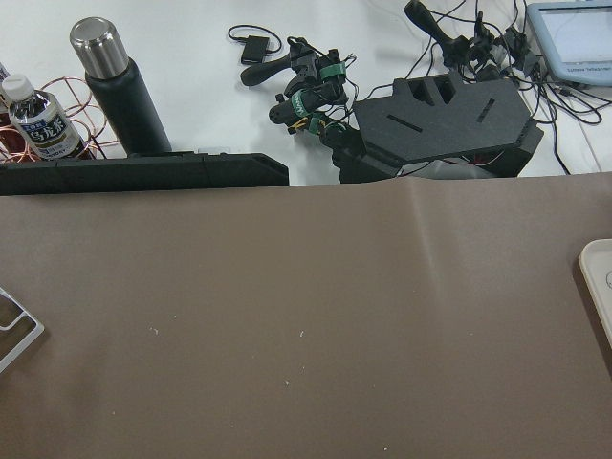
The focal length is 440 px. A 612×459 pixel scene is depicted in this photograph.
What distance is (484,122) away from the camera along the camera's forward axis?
62.0cm

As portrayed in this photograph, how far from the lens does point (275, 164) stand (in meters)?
0.58

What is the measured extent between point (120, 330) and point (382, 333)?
29.6cm

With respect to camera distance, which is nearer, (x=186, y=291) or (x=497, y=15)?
(x=186, y=291)

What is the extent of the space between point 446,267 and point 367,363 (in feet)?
0.50

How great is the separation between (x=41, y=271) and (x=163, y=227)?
0.15 metres

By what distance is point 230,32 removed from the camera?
0.91 metres

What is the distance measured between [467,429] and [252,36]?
2.552 feet

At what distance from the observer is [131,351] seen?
0.49m

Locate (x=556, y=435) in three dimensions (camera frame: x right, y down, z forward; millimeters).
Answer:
(253, 207, 449)

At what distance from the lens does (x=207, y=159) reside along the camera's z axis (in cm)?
56.1

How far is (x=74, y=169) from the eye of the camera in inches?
22.16

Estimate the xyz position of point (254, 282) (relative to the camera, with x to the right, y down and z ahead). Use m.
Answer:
(-0.062, 0.060, 0.530)

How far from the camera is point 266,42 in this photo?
877 mm

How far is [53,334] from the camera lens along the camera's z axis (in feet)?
1.64

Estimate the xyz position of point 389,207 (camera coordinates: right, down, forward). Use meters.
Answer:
(0.108, -0.033, 0.580)

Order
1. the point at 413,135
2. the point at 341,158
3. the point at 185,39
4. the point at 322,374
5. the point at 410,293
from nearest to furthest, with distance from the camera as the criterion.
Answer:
the point at 322,374, the point at 410,293, the point at 413,135, the point at 341,158, the point at 185,39

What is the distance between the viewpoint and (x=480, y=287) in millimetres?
526

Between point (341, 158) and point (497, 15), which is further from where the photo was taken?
point (497, 15)

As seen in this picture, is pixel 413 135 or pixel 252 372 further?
pixel 413 135

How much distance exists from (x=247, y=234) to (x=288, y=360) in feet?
0.55

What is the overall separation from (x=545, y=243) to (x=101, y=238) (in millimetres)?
556

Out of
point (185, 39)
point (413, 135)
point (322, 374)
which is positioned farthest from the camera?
point (185, 39)
